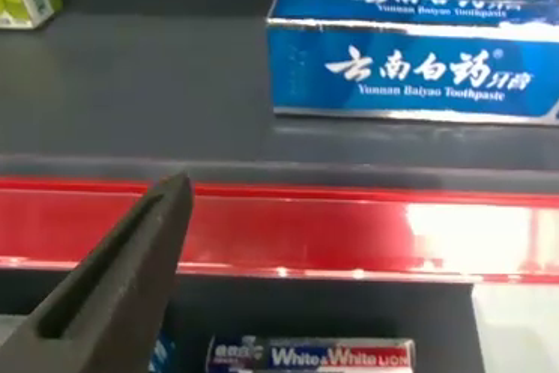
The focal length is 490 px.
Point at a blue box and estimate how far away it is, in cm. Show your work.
Position in the image: (400, 57)
Endpoints: (475, 120), (480, 0)
Span in pixels = √((480 − 475)² + (120 − 0)²) = 120 px
Actual span ≈ 5.3 cm
Depth = focal length × actual span / span in pixels = 490 × 5.3 / 120 = 21.6 cm
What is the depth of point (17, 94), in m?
0.246
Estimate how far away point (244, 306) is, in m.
0.626
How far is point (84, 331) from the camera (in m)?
0.077
